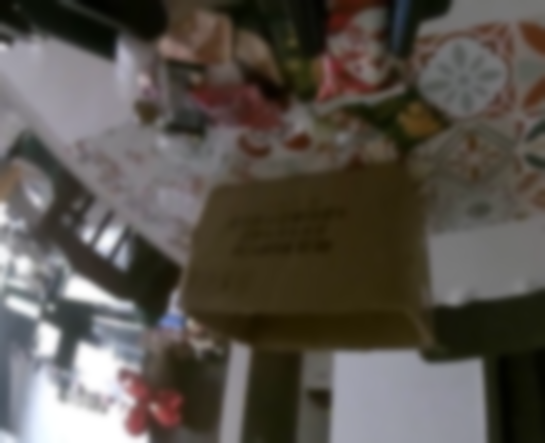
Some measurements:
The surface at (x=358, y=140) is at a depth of 0.331 metres.
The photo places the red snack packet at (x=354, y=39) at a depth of 0.102 metres.
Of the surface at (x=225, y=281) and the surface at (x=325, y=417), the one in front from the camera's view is the surface at (x=225, y=281).
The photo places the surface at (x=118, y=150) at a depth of 0.421 metres.
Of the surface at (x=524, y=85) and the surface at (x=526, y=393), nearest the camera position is the surface at (x=524, y=85).
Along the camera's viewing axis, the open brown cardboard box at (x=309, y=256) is 0.325 metres out.
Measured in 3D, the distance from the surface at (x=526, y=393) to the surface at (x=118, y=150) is 1.579 metres.
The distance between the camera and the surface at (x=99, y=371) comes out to 3.041 metres.
